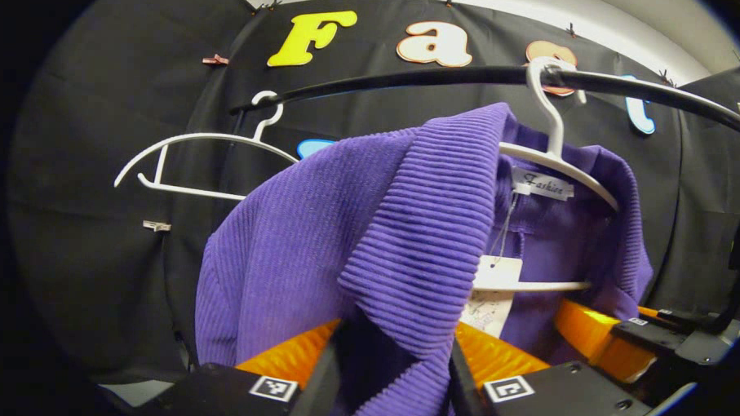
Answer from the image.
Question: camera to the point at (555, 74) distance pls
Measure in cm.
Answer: 12.7 cm

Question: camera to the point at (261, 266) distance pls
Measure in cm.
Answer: 11.7 cm

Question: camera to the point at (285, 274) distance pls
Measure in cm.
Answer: 11.6 cm

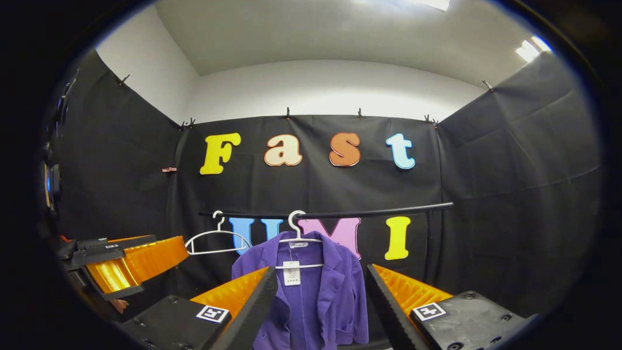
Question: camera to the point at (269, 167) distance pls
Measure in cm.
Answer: 110.3 cm

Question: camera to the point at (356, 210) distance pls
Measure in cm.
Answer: 101.3 cm

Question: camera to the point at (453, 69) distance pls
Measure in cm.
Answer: 177.1 cm

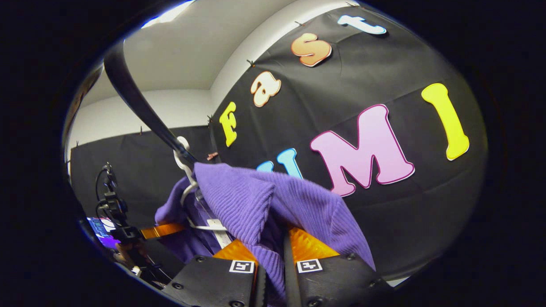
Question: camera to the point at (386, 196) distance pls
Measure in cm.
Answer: 34.9 cm

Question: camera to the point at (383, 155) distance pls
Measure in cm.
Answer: 34.7 cm

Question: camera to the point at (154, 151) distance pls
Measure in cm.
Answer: 103.6 cm

